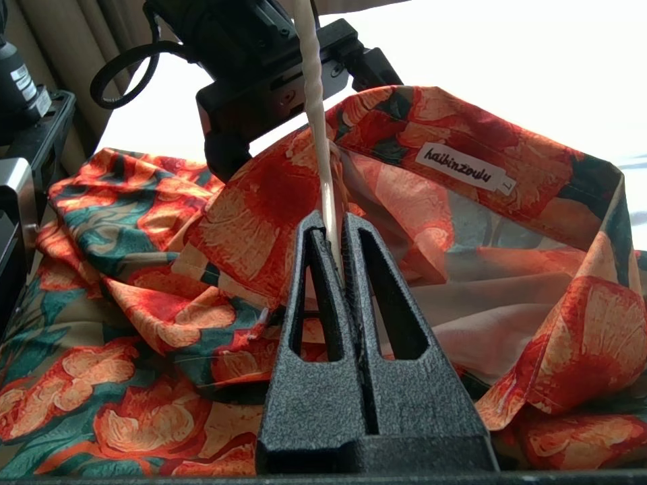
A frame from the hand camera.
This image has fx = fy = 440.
In the actual world, the white collar label @ x=464, y=168 is how far from point x=296, y=197? I need it in cm.

9.2 cm

Compute the depth of point x=32, y=27 in camera coordinates. I need it in cm.

134.4 cm

Camera-to-white collar label @ x=464, y=168 range? I need it in cm.

23.8 cm

For this image, determine the depth of point x=194, y=356. I need it in cm.

23.7 cm

